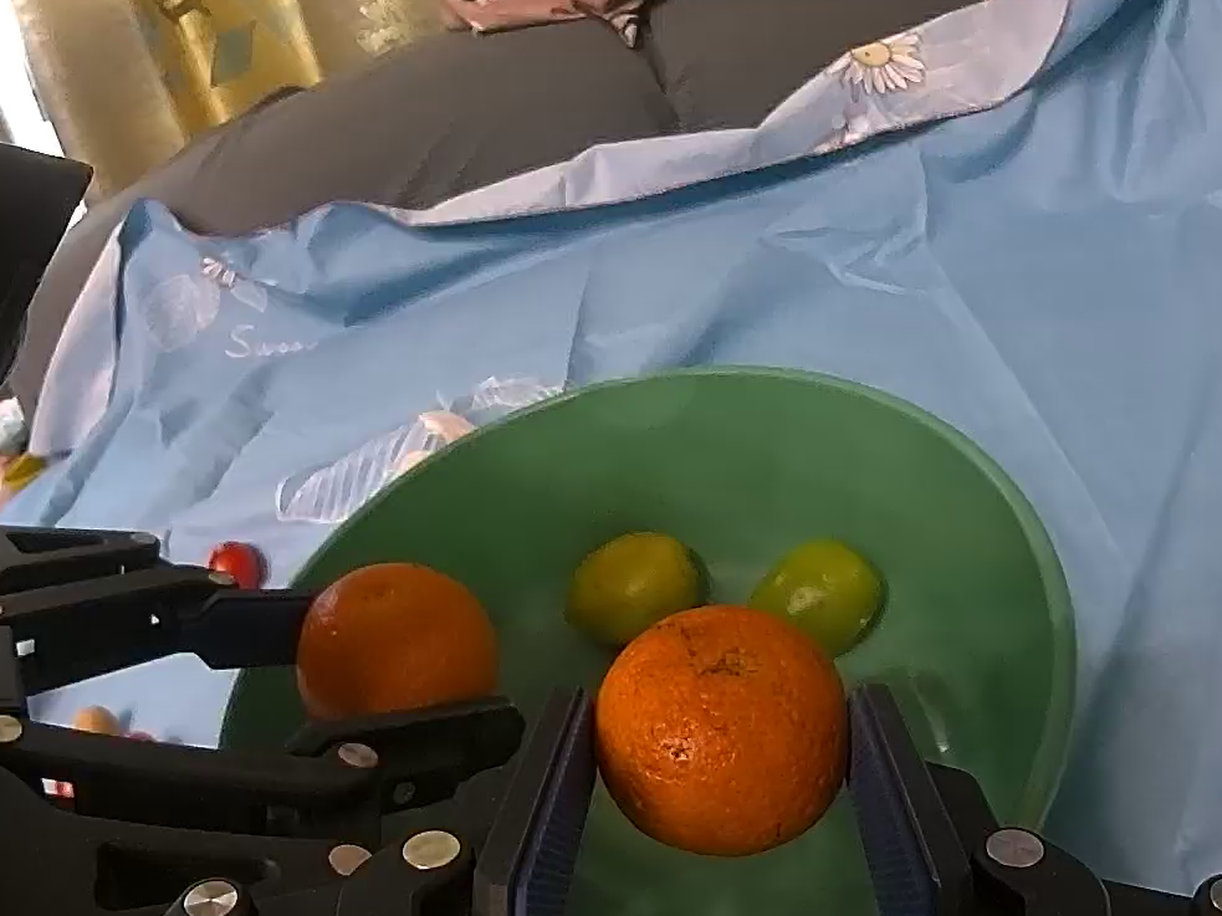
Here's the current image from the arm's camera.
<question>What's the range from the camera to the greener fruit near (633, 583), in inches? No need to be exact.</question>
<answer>10</answer>
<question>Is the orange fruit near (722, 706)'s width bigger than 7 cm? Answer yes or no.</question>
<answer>No</answer>
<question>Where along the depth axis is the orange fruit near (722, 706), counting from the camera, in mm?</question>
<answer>104</answer>
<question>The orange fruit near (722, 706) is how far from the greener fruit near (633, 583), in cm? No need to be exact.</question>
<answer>14</answer>
